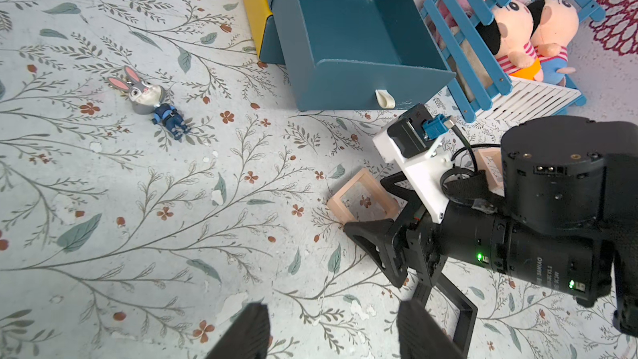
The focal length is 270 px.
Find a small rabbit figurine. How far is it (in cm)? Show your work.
Position in the image: (146, 93)
Edges: (138, 113), (163, 91)
Span in pixels = √((163 - 138)² + (113 - 91)²) = 33 px
Actual span ≈ 3.2 cm
Depth = focal length · actual span / span in pixels = 270 · 3.2 / 33 = 26.2 cm
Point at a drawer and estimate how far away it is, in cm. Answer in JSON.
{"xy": [355, 38], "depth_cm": 36.7}
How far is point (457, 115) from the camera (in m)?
0.55
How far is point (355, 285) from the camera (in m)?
0.29
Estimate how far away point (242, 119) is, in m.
0.33
